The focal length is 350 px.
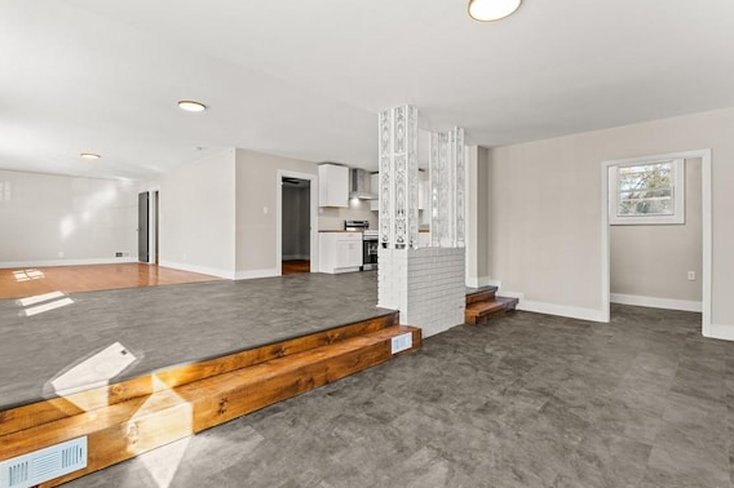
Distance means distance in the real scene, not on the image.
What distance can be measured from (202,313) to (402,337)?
6.36 feet

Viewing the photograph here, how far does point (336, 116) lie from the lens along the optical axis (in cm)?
410

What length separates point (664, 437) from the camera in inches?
74.6

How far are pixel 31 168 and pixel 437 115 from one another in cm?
891

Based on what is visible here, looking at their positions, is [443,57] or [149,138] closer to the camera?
[443,57]

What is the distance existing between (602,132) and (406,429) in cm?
435

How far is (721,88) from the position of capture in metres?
3.06

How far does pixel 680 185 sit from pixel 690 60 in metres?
3.12

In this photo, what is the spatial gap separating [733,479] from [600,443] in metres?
0.50

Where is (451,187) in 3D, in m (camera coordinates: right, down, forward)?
(1.08, -0.72, 4.44)

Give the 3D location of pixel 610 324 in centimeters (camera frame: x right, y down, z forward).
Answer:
(292, 96, 419)

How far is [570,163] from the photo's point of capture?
4.59 meters

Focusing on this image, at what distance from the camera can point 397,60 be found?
261 cm

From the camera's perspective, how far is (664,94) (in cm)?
320

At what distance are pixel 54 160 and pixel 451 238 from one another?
7.65m

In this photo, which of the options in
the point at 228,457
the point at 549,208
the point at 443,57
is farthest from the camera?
the point at 549,208

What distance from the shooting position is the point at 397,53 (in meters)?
2.52

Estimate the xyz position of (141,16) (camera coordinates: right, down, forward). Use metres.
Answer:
(-1.36, -1.38, 2.08)

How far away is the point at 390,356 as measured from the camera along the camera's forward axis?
308cm

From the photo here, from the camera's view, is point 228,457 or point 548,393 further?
point 548,393

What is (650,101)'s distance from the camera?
11.0 ft

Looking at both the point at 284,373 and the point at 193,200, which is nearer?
the point at 284,373

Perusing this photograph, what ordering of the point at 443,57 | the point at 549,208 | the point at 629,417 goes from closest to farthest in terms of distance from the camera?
the point at 629,417 → the point at 443,57 → the point at 549,208
